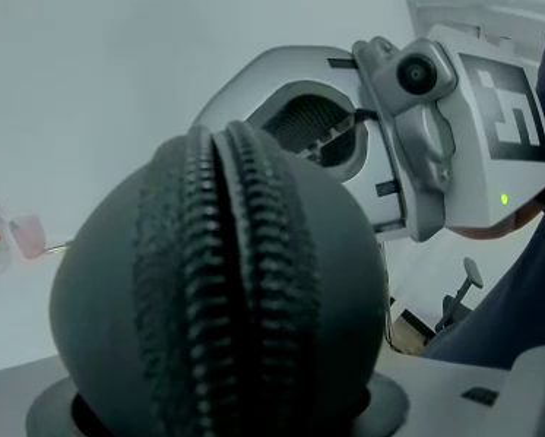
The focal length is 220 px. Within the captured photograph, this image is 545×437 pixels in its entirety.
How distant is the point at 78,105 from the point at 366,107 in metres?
0.57

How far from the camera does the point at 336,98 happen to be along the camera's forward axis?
10.4 centimetres

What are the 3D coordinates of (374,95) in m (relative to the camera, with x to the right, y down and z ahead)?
(0.050, -0.058, 0.098)

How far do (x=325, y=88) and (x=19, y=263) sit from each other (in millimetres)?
702

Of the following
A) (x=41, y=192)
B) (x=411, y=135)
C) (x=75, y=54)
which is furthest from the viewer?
(x=41, y=192)

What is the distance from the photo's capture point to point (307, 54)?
10.0 centimetres

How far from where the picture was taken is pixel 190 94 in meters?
0.51

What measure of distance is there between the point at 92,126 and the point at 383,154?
0.58 m

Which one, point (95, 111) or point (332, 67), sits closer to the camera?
point (332, 67)

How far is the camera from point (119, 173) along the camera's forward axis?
479 millimetres

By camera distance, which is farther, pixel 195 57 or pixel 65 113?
pixel 195 57

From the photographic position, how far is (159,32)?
0.39 metres

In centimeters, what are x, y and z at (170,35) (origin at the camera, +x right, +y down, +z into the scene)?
(-22.1, -44.9, 40.9)

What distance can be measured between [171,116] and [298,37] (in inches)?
19.48

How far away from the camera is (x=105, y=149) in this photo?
1.418ft

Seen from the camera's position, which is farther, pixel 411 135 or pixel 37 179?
pixel 37 179

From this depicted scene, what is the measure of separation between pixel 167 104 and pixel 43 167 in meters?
0.35

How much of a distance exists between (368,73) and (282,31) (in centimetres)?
70.1

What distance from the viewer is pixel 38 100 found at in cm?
28.1

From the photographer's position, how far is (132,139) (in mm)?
465

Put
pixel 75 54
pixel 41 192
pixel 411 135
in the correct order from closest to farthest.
pixel 411 135
pixel 75 54
pixel 41 192

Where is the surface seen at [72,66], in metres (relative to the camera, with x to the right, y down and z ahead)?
(-0.411, -0.348, 0.302)

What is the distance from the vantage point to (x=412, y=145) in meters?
0.09
